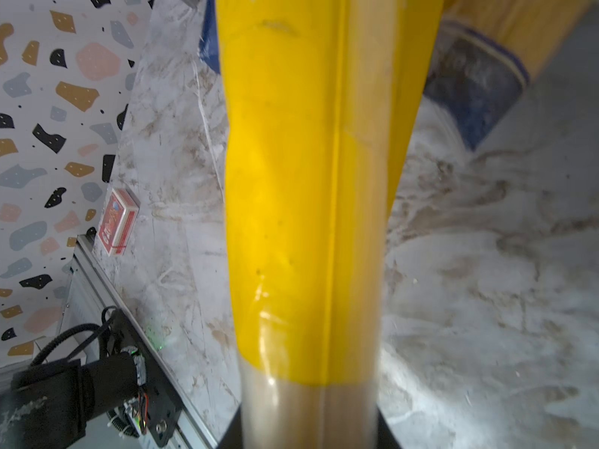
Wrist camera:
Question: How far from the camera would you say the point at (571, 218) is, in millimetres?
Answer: About 143 millimetres.

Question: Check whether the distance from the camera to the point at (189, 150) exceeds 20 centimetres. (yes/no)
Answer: Yes.

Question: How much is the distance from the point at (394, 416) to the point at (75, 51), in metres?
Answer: Just about 0.610 metres.

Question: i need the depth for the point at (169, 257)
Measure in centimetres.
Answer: It's roughly 35.7 centimetres from the lens.

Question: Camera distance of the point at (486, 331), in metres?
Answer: Close to 0.163 metres.

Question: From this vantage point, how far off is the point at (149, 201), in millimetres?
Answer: About 392 millimetres.

